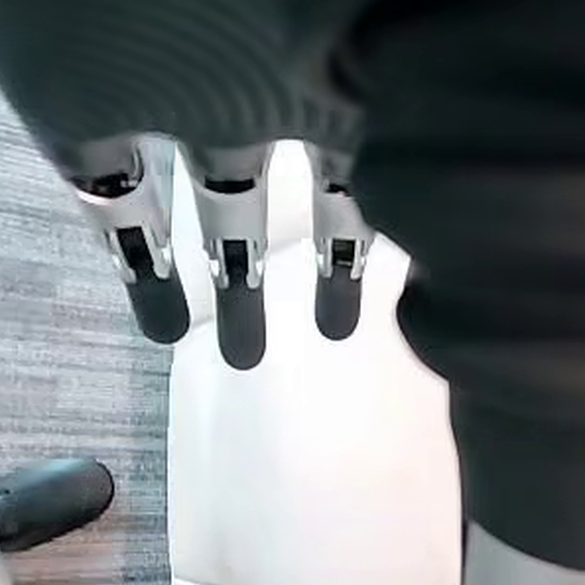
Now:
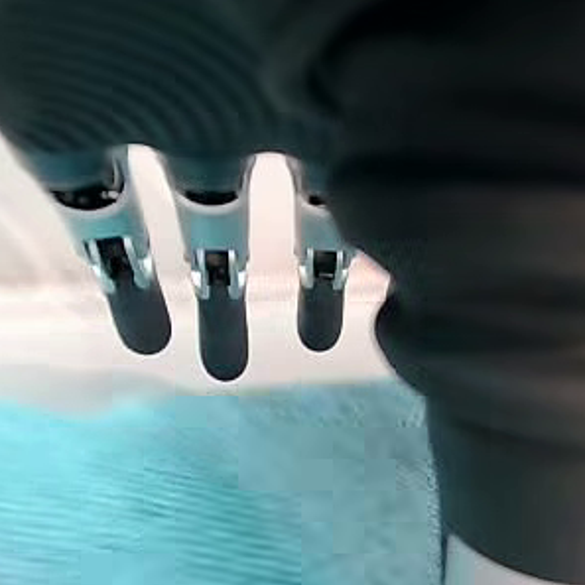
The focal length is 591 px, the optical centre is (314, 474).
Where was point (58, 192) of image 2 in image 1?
on the gripper
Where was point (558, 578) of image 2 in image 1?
on the gripper
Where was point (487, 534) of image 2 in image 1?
on the gripper
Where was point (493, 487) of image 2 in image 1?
on the gripper
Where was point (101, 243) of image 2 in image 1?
on the gripper
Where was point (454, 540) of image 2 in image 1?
on the gripper
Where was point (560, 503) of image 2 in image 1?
on the gripper
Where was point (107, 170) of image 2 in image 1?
on the gripper
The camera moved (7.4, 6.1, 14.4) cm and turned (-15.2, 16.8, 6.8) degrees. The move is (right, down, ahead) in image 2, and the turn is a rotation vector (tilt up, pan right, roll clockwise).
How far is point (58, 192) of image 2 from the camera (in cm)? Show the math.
In image 1: it moves with the camera, so can't triangulate
Depth by eye ≈ 10.7 cm
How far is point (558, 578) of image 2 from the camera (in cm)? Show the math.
In image 1: it moves with the camera, so can't triangulate
Depth by eye ≈ 6.6 cm
